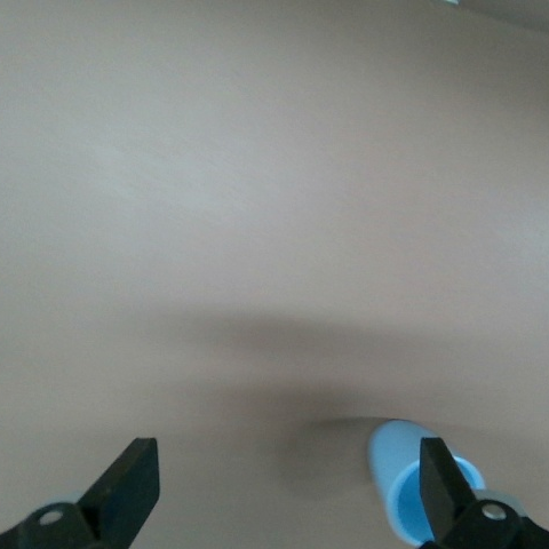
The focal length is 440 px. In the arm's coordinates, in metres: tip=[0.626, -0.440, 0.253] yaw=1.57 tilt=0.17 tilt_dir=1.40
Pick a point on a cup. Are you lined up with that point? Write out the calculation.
Cup: at (406, 476)
Going straight down, the gripper lands at: (263, 317)
Offset right in the picture ≈ 0.099 m
Offset up in the picture ≈ -0.106 m
Picture right, in the arm's axes = (cos(yaw), sin(yaw)) = (cos(1.57), sin(1.57)) = (0.001, 1.000)
Picture up, in the arm's axes = (-sin(yaw), cos(yaw)) = (-1.000, 0.001)
Move = offset right * picture right + offset up * picture up = 0.099 * (0.001, 1.000) + (-0.106) * (-1.000, 0.001) = (0.106, 0.099) m
Target = tip + move = (0.626, -0.440) + (0.106, 0.099) = (0.732, -0.341) m
Length of the move = sqrt(0.106^2 + 0.099^2) = 0.145 m
Lined up (within 0.02 m)? 0.145 >= 0.02, so no
